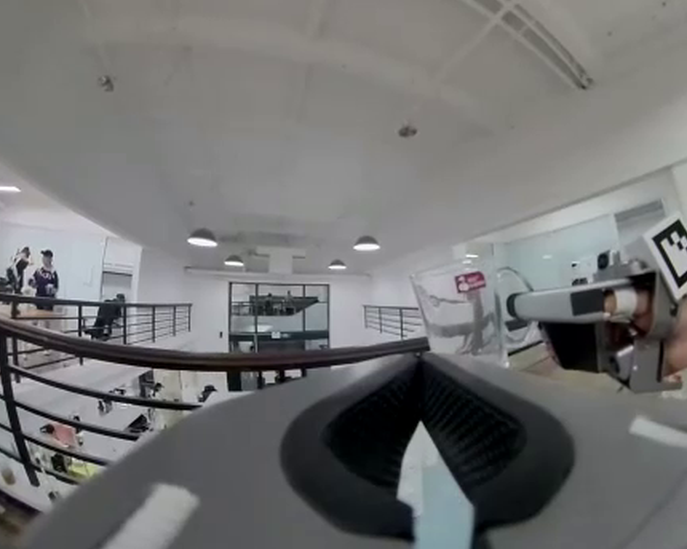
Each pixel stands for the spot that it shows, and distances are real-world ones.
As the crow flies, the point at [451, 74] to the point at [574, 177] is 185cm.
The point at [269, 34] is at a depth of 166cm.
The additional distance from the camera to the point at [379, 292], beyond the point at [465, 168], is 326cm.
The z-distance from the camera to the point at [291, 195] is 482cm.
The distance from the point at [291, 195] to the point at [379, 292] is 330cm.
